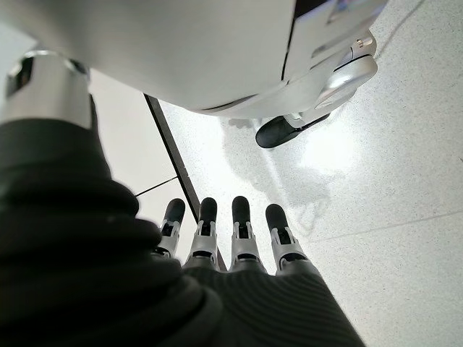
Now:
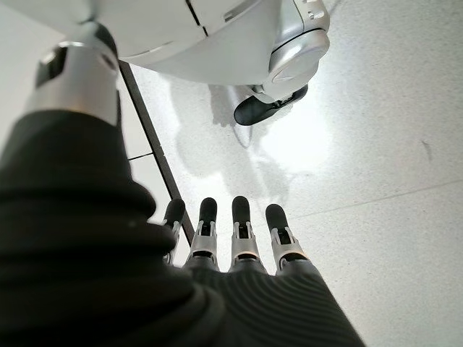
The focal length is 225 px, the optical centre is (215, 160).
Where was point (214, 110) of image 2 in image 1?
[235, 133]
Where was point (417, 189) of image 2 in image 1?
[458, 210]
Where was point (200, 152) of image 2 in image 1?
[222, 173]
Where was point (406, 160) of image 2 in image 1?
[444, 180]
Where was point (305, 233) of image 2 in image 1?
[335, 256]
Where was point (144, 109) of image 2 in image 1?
[169, 133]
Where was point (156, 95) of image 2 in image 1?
[180, 119]
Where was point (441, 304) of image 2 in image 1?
out of view
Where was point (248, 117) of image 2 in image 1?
[271, 140]
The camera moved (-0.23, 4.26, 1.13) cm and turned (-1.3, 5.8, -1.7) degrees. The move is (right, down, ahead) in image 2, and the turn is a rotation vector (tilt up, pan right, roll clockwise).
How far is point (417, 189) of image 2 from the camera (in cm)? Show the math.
Same point in image 1: (458, 210)
Lens distortion: too large to triangulate
Depth by eye ≈ 52.8 cm
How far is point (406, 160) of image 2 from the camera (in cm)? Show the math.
Same point in image 1: (444, 180)
Lens distortion: too large to triangulate
Depth by eye ≈ 52.1 cm
